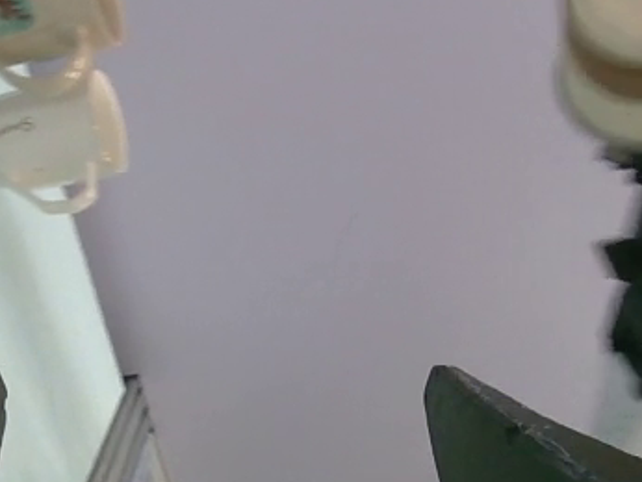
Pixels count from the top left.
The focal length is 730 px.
### Point <147, 208> — depth? Use millimeters.
820 mm

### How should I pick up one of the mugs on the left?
Gently, by its handle or body.

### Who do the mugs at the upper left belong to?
The photo can't tell.

### Does point <522, 316> or the white cup seen at <49, 143> sit farther from the camera?
point <522, 316>

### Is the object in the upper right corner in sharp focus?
No, it's blurry.

